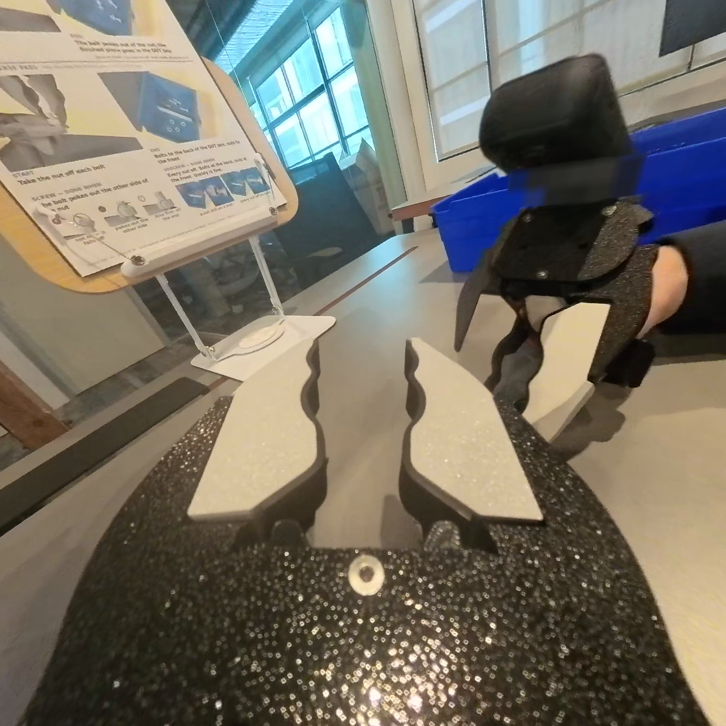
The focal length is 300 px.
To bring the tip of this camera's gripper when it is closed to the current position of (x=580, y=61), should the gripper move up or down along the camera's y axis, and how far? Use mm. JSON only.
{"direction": "up", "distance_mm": 95}

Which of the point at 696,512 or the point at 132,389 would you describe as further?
the point at 132,389

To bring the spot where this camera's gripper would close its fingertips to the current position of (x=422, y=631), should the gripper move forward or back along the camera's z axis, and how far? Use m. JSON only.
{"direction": "back", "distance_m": 0.100}

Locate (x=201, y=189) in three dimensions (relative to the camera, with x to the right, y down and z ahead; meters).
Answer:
(-0.210, -0.225, 0.396)

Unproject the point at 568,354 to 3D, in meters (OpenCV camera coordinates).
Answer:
(0.105, -0.004, 0.156)

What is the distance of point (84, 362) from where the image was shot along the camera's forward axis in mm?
2941

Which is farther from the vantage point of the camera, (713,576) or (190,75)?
(190,75)

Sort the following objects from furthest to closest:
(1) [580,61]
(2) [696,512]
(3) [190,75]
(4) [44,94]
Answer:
(3) [190,75] > (4) [44,94] > (2) [696,512] > (1) [580,61]

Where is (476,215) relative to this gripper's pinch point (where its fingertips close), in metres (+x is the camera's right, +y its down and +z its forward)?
(0.148, -0.183, 0.254)

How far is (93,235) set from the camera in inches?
12.76

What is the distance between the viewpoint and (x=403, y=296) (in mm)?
465

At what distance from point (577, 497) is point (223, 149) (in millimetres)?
536

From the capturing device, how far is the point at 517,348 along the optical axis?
0.195 metres

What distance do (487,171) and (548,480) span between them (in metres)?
1.113

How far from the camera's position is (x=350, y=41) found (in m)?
3.378

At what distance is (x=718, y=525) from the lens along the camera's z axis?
0.416ft

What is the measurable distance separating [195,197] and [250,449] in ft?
1.419

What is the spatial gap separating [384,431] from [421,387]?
0.474 feet

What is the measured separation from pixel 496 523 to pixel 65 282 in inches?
16.79

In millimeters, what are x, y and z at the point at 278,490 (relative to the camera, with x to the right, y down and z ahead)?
(-19, 28, 66)

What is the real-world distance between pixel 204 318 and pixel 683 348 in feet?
13.819

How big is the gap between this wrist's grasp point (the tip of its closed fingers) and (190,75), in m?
0.509

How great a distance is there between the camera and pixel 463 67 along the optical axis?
10.699ft

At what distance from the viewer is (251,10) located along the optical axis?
10.798 feet

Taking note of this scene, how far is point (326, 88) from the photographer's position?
4.030 meters

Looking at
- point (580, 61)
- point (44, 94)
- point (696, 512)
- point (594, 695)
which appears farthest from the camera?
point (44, 94)
